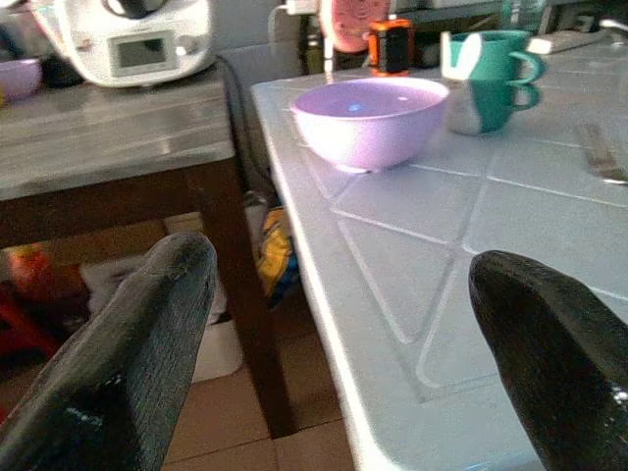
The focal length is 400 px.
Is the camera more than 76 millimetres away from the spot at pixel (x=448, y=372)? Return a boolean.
true
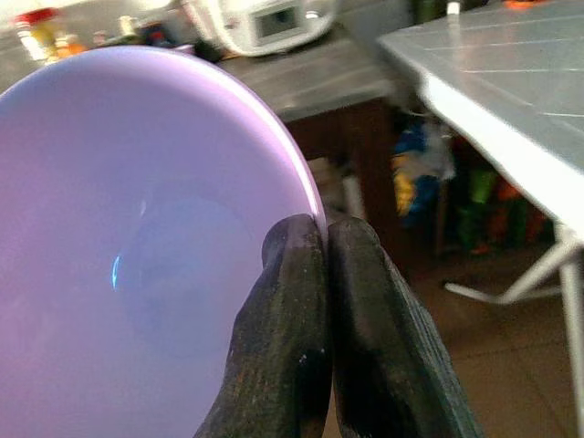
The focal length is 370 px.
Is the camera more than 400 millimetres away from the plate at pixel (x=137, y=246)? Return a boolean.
false
